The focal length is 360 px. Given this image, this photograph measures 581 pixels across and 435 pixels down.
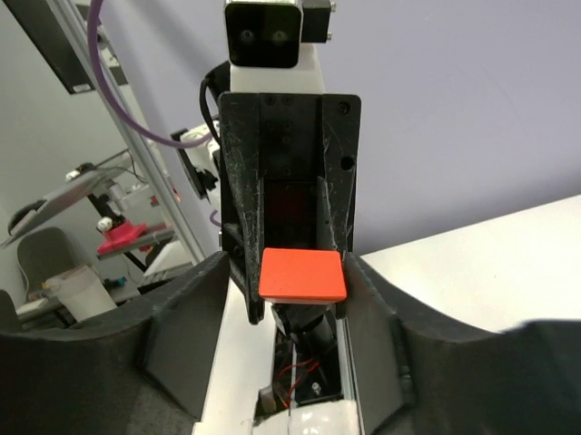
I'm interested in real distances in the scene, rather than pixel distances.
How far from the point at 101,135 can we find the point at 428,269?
6.692ft

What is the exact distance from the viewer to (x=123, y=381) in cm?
6.4

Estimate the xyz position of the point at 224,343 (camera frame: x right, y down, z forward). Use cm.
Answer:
(-14.0, 24.4, 67.5)

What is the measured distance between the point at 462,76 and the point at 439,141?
0.13 meters

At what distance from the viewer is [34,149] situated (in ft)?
6.88

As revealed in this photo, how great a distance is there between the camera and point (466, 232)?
2.382ft

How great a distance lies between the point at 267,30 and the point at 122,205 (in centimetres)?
74.7

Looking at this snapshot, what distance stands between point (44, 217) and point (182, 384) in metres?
0.75

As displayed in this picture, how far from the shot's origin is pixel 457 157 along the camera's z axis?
742 mm

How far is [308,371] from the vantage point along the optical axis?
21.13 inches

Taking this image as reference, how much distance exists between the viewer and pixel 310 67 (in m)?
0.22

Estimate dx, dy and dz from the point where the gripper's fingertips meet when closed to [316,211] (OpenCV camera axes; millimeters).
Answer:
(17, -21, 70)

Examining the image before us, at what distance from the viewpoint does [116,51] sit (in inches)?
26.71

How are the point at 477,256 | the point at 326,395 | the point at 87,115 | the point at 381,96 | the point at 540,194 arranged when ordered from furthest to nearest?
the point at 87,115 > the point at 540,194 > the point at 381,96 > the point at 477,256 > the point at 326,395

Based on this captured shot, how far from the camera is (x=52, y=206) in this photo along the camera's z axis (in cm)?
66.6

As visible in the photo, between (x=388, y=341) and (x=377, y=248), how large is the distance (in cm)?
77.5

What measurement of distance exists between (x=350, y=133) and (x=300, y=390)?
1.431ft

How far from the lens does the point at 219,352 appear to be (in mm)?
656

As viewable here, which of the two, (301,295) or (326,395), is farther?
(326,395)

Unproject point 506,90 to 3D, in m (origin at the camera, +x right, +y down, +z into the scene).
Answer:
(0.404, -0.243, 0.685)

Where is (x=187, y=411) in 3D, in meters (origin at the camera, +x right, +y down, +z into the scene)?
(-0.031, 0.055, 0.099)

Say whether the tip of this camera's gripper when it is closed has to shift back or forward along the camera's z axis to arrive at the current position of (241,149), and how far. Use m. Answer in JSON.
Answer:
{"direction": "forward", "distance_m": 0.039}

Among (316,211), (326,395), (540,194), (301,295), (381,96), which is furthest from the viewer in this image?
(540,194)

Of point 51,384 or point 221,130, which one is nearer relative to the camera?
point 51,384

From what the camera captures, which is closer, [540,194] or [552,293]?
[552,293]

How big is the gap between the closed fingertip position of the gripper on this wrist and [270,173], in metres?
0.08

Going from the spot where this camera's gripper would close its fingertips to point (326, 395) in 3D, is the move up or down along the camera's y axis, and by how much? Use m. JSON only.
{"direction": "down", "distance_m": 0.232}
